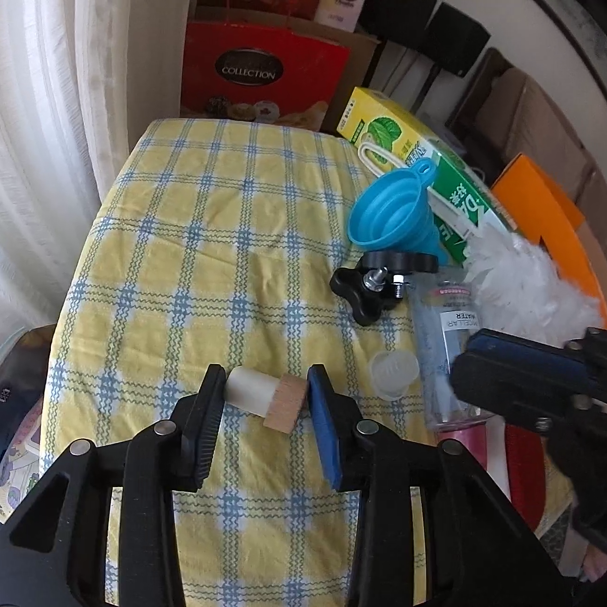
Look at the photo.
<question>Please work out how wide the small cork stopper at (289, 397) is. No need to be exact.</question>
<answer>12 millimeters.</answer>
<question>Which is at a greater distance from the camera, the small cork stopper at (289, 397) or the cardboard box at (349, 81)?</question>
<answer>The cardboard box.</answer>
